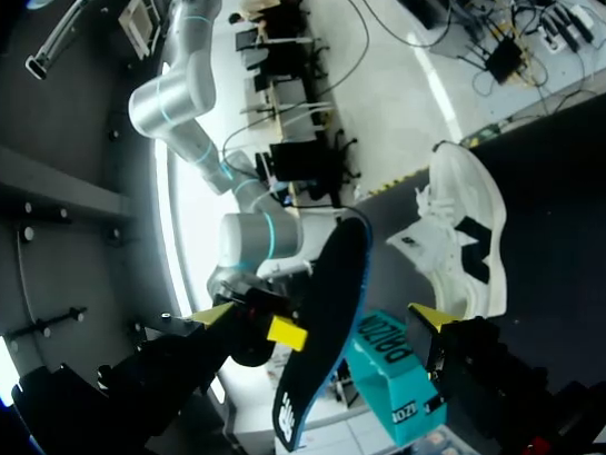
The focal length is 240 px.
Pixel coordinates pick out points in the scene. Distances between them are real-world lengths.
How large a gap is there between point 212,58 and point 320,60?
6.987 ft

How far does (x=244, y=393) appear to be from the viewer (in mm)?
3140

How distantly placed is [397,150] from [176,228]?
120.86 inches

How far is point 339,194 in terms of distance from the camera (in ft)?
10.709

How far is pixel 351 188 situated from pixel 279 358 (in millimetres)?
2688

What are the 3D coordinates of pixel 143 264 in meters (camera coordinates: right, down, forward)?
(-2.215, 0.520, 2.691)

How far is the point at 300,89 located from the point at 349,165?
178.4 cm

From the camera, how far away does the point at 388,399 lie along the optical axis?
23.43 inches

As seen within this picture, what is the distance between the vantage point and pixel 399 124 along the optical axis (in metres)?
1.565

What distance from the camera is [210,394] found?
2.595 meters

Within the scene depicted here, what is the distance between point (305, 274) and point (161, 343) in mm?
2877

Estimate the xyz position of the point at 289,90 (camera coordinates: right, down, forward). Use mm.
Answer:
(-257, -2220, 3369)

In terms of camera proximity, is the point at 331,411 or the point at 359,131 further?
the point at 331,411

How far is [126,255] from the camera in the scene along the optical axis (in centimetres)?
260.8

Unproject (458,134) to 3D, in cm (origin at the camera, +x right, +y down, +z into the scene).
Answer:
(86.0, -52.1, 102.5)

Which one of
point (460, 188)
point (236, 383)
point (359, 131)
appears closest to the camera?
point (460, 188)

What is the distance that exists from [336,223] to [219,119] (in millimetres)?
2455

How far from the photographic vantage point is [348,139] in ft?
8.421

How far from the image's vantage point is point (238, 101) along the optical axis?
3.311 metres

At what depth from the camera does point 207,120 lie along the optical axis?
3.254m

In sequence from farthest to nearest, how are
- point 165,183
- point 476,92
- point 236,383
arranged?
point 236,383
point 165,183
point 476,92

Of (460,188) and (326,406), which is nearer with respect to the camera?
(460,188)
